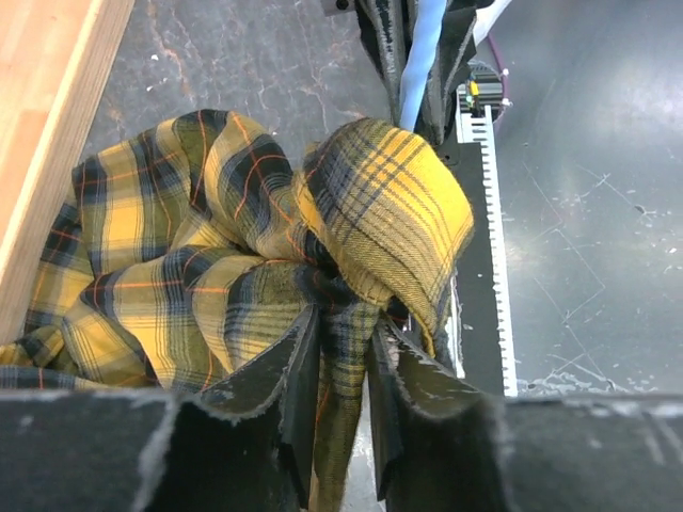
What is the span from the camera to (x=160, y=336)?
0.313 metres

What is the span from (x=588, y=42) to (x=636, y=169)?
0.186 m

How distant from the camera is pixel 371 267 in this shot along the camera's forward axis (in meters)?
0.107

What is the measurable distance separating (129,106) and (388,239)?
0.574 meters

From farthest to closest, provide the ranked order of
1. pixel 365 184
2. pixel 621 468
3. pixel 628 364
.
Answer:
pixel 628 364
pixel 365 184
pixel 621 468

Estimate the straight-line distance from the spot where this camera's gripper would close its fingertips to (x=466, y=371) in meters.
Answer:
0.371

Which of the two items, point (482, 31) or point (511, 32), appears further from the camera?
point (511, 32)

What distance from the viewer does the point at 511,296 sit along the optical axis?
0.490 meters

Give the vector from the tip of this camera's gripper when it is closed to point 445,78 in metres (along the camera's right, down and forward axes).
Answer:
(0.038, -0.084, 0.002)

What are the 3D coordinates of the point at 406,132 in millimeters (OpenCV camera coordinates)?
(14, -31, 104)

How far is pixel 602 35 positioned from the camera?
1.818ft

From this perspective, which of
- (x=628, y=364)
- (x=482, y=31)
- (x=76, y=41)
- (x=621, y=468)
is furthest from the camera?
(x=76, y=41)

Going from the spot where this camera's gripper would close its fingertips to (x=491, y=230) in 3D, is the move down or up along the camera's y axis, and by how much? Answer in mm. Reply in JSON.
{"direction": "up", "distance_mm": 49}

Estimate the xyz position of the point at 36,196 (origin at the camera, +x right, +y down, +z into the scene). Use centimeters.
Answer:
(-36.7, -6.9, 48.5)

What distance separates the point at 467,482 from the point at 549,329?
0.507 m

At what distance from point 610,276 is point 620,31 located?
1.109 ft

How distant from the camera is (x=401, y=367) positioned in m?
0.087

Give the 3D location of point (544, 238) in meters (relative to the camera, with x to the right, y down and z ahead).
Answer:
(0.238, -0.021, 0.502)

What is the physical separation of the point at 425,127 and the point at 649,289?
19.10 inches

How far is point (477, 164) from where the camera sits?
1.707 ft

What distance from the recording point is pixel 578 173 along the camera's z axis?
20.32 inches

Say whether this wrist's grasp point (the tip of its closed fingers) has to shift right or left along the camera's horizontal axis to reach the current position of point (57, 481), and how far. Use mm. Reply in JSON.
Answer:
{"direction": "left", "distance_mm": 19}

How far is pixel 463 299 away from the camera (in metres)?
0.490

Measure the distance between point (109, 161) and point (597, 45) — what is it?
627mm

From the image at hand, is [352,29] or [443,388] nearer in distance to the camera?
[443,388]

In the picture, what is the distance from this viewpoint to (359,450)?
0.465 metres
